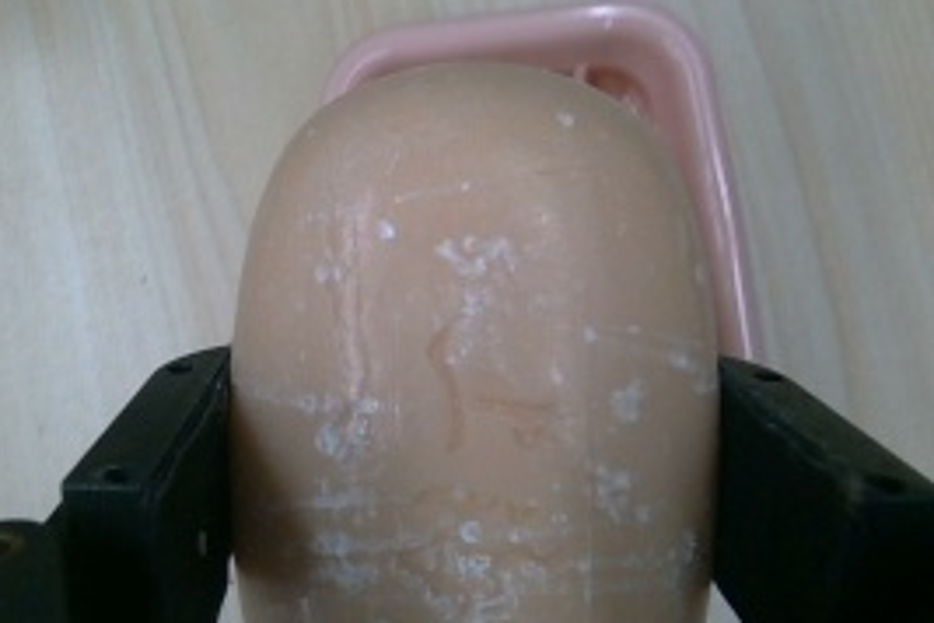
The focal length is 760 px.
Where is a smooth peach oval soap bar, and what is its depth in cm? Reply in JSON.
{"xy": [473, 428], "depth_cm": 7.4}
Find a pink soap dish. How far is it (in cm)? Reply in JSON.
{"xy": [617, 43], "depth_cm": 16.3}
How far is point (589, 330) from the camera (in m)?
0.08
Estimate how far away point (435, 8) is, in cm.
19.7
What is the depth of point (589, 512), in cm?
7.5
